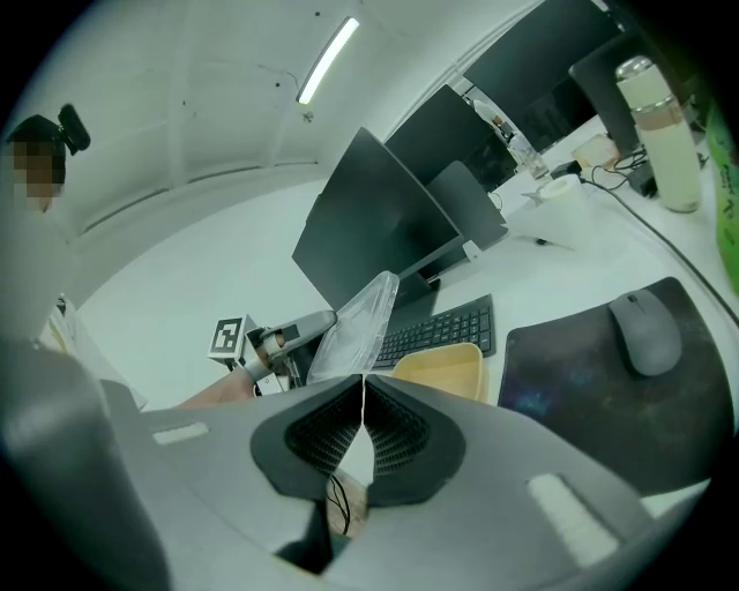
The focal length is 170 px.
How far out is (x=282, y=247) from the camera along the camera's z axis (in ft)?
6.01

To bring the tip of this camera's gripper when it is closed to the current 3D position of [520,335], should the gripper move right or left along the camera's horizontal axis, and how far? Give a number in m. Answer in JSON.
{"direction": "right", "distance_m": 0.222}

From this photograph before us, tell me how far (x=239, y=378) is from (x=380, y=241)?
14.93 inches

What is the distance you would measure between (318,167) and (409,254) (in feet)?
11.82

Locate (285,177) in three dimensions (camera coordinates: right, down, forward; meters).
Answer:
(-1.344, -1.861, 2.357)

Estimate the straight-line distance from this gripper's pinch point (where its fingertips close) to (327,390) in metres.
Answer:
0.03

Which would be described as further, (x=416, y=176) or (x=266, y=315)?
(x=266, y=315)

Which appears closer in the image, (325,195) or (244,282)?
(325,195)

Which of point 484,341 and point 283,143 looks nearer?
point 484,341

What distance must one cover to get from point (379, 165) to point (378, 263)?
23.0 centimetres

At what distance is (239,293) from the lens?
140.6 cm

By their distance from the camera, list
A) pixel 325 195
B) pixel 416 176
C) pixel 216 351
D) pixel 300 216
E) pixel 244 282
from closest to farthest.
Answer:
1. pixel 216 351
2. pixel 325 195
3. pixel 416 176
4. pixel 244 282
5. pixel 300 216

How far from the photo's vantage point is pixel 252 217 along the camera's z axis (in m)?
1.77

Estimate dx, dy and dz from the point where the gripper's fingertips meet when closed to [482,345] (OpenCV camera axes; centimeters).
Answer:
(17.8, 2.8, 12.4)

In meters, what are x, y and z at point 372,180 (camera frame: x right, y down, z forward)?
(0.007, -0.238, 0.334)

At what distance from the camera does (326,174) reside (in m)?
2.90

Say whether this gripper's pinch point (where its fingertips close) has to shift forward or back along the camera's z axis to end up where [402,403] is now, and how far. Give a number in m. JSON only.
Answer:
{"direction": "back", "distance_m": 0.035}

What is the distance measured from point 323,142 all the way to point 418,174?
344.2 centimetres

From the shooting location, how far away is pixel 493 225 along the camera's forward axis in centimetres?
38.3

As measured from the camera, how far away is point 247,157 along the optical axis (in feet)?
6.59

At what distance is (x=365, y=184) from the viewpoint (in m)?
0.35

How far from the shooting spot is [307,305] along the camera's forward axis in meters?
1.73

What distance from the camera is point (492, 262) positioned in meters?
0.38

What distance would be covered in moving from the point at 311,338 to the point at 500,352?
0.27 metres

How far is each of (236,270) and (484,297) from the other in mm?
1927

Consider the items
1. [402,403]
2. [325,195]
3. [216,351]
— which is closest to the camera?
[402,403]

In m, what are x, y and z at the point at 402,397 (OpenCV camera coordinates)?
(0.016, 0.051, 0.076)
